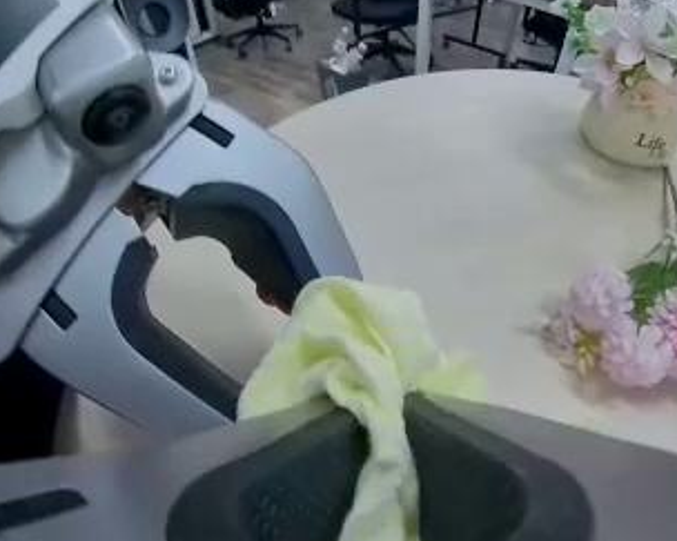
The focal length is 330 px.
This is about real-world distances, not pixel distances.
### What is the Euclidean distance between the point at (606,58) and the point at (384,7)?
Estimated: 183.0 cm.

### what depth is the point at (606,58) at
21.9 cm, roughly.

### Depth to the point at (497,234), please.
The point at (497,234) sits about 25.7 cm away.

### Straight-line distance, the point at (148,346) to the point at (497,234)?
My estimate is 25.3 cm.

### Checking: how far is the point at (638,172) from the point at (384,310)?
Somewhere around 38.6 cm.

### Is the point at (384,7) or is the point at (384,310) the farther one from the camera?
Probably the point at (384,7).

